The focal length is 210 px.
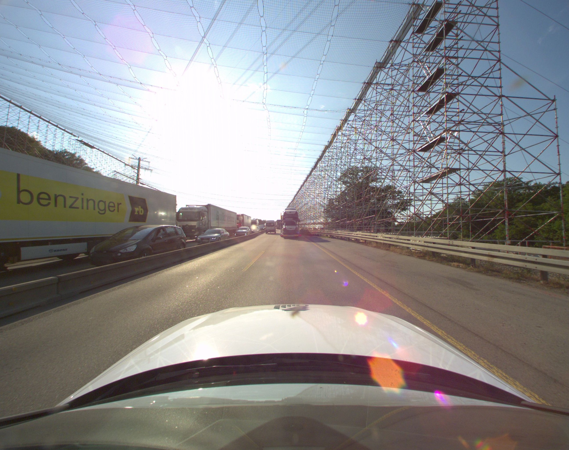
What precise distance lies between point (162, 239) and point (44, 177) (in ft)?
14.2

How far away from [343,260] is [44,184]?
1153 centimetres

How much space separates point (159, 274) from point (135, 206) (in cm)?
723

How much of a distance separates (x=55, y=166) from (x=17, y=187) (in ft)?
4.99

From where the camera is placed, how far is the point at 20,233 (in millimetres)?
6906

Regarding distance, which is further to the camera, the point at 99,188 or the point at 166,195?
the point at 166,195

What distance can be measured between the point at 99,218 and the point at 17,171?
3249 millimetres

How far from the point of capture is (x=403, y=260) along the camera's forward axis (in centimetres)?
904

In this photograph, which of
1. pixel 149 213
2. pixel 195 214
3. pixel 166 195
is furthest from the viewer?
pixel 195 214

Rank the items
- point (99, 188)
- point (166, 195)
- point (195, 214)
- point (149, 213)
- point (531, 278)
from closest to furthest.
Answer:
point (531, 278)
point (99, 188)
point (149, 213)
point (166, 195)
point (195, 214)

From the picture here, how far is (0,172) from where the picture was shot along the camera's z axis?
6445 mm

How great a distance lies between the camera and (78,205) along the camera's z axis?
29.0ft

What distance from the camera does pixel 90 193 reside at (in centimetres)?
938

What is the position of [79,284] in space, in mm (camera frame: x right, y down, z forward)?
(-4934, 1409, 5034)

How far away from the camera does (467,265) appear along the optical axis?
7373 millimetres

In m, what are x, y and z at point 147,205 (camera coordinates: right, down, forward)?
(-8.73, -1.11, 13.15)

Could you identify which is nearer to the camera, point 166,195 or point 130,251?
point 130,251

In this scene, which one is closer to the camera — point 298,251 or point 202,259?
point 202,259

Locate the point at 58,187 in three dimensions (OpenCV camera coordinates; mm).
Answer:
(-8740, -1364, 8095)

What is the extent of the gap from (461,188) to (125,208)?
19796 millimetres

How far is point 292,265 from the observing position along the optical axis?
26.9ft

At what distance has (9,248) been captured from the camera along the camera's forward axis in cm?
678

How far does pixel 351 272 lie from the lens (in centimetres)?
684
